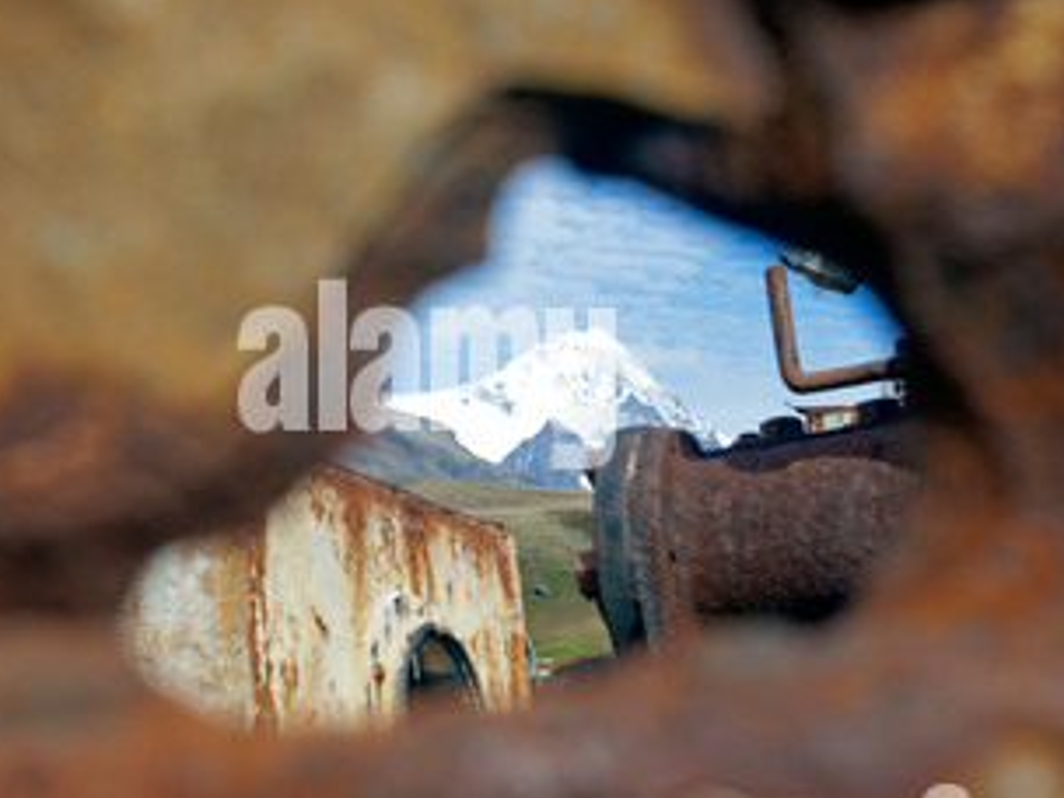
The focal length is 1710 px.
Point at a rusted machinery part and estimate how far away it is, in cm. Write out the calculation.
Pixel: (743, 526)
Endpoints: (596, 558), (915, 488)
Apparent size = √((915 - 596)² + (558 - 488)²) = 327 px
True size ≈ 91.7 cm
Depth = focal length · true size / apparent size = 1710 · 91.7 / 327 = 479.5 cm
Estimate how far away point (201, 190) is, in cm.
233.4
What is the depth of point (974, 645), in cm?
225.4
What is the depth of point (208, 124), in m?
2.332
